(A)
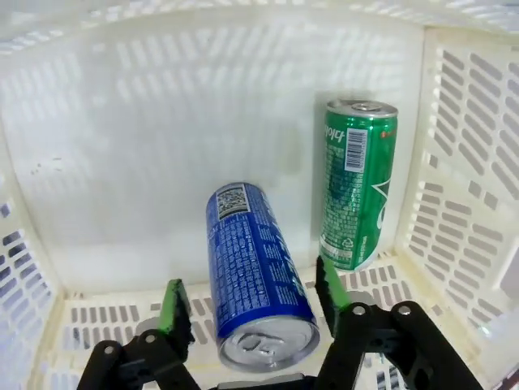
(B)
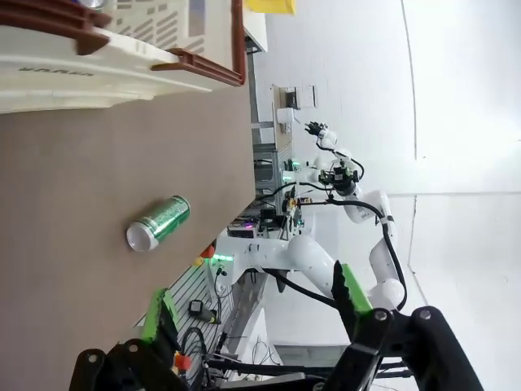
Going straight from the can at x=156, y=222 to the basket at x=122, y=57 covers 320 millimetres.
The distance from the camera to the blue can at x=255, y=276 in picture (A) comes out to 143 millimetres.
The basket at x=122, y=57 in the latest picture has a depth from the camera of 139 millimetres.
